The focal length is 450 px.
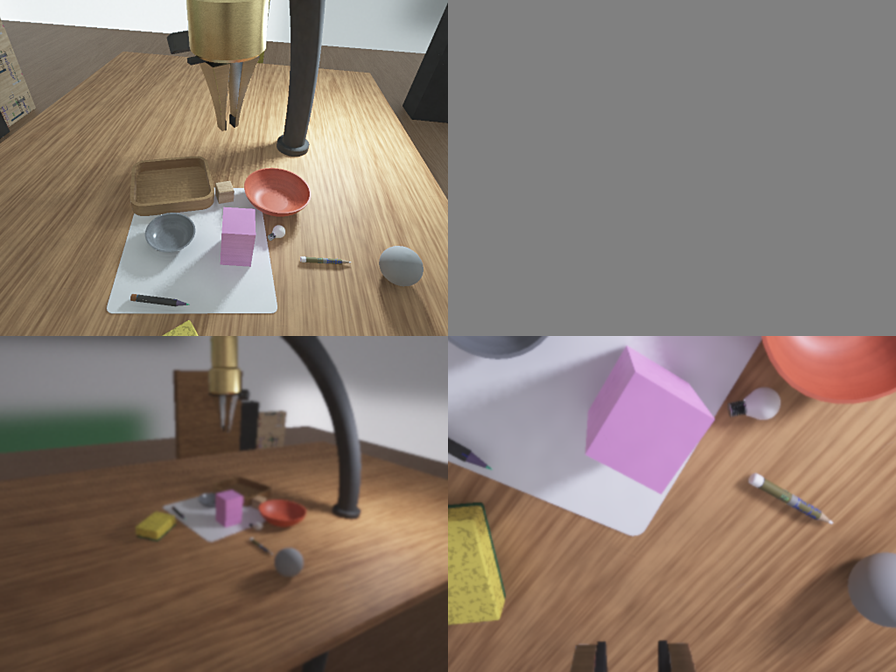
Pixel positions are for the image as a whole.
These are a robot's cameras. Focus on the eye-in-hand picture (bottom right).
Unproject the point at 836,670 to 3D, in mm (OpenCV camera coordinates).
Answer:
(181, 184, 537)

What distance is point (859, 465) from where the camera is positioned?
41.2 cm

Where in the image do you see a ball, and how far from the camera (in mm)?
(890,590), 411 mm

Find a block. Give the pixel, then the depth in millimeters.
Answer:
(645,421), 269 millimeters

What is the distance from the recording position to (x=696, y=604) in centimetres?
46.4

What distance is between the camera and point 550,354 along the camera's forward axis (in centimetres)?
32.6

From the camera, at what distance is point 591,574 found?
0.429 m

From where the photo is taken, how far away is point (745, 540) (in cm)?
43.4

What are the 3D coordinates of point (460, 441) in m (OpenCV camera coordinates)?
(-0.169, -0.050, 0.347)

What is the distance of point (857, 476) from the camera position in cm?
41.8

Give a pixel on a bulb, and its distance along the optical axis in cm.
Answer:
[757, 404], 34.8 cm

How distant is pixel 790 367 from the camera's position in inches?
13.13

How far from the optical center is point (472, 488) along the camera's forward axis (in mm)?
369

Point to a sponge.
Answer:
[450, 562]
